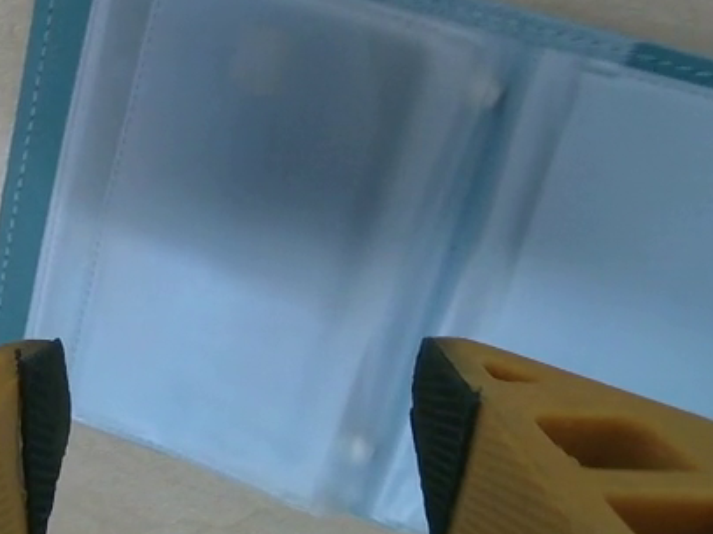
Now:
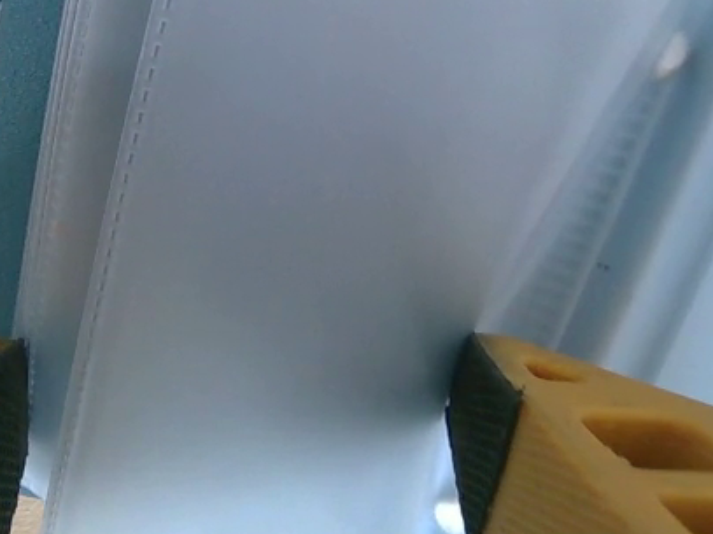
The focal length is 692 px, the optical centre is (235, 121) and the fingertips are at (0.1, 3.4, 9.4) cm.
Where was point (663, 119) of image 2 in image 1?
[485, 141]
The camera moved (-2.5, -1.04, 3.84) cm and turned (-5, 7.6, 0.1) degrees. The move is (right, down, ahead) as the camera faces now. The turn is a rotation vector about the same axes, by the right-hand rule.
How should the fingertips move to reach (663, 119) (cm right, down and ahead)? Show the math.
Same point in image 1: (485, 141)
Lens distortion: small
Corrected for the turn = (485, 141) rotated by (5, -7.6, -0.1) degrees = (386, 81)
Shift in x = 386 − 663 = -277 px
Pixels from centre = 386 − 235 = 151 px
Depth = (focal length × move right − pixels from centre × move ahead) ÷ shift = (692 × (-2.5) − 151 × 3.84) ÷ (-277) = (-1730 − 579.84) ÷ (-277) = -2309.84 ÷ (-277) = 8.3 cm
Right of the camera = (x − centre x) × depth ÷ focal length = (663 − 235) × 8.3 ÷ 692 = 5.1 cm
Down from the camera = (y − centre y) × depth ÷ focal length = (119 − 121) × 8.3 ÷ 692 = 0.0 cm
Offset = (right, down, depth) − fingertips = (5.1, 0.0, 8.3) − (0.1, 3.4, 9.4) = (5.0, -3.4, -1.1) cm
Between the fingers? no
